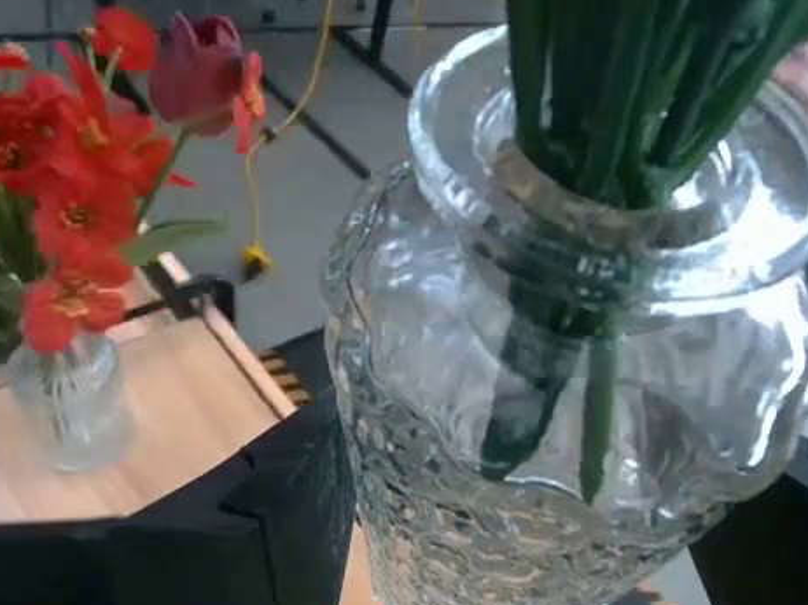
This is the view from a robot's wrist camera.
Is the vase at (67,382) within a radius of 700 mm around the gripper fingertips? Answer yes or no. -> Yes
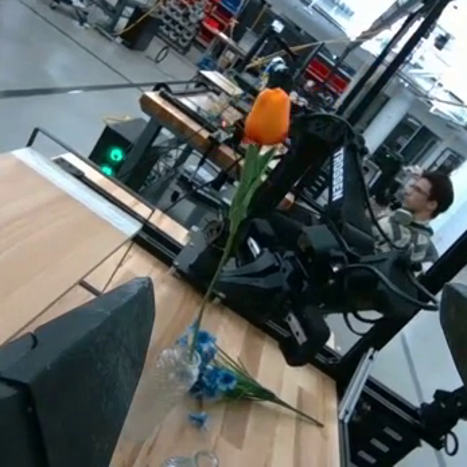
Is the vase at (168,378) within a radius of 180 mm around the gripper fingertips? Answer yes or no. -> No
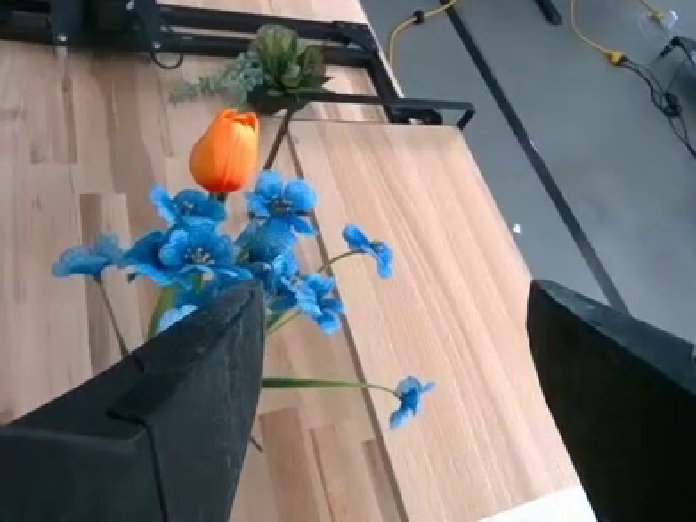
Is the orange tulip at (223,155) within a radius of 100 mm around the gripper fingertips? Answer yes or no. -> No
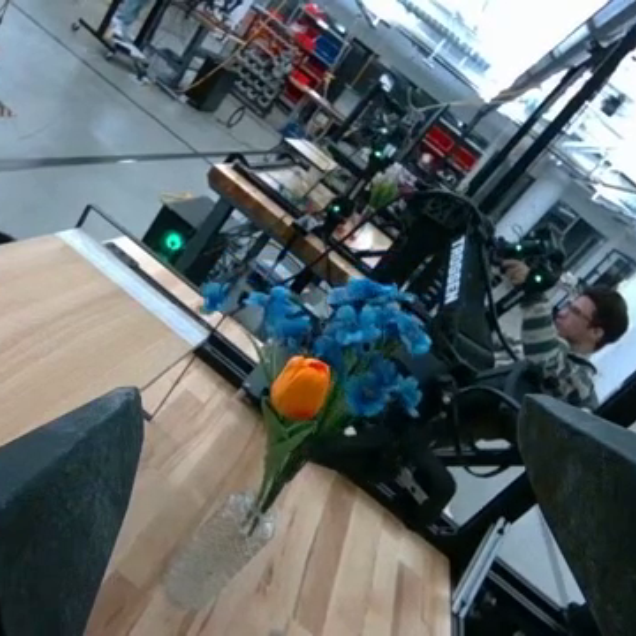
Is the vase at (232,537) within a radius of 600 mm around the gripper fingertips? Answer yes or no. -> Yes
